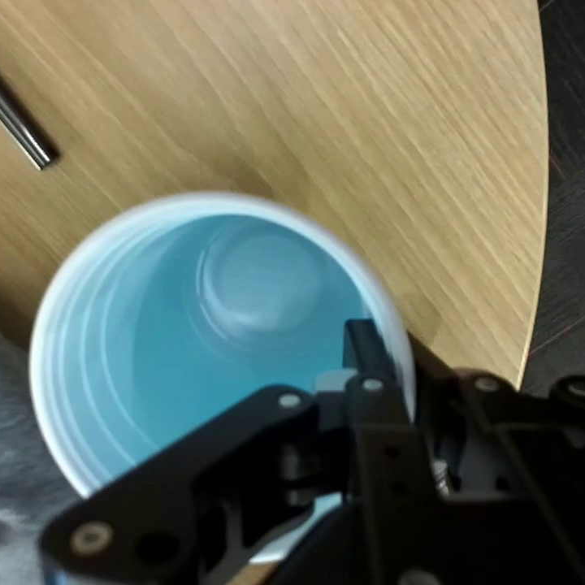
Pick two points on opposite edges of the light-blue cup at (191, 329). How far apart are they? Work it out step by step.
Real size ≈ 9.8 cm
Opposite edges: (30, 372), (379, 280)
Apparent size = √((379 − 30)² + (372 − 280)²) = 361 px
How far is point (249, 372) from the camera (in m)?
0.24
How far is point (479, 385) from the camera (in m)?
0.13
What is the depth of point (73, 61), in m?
0.26
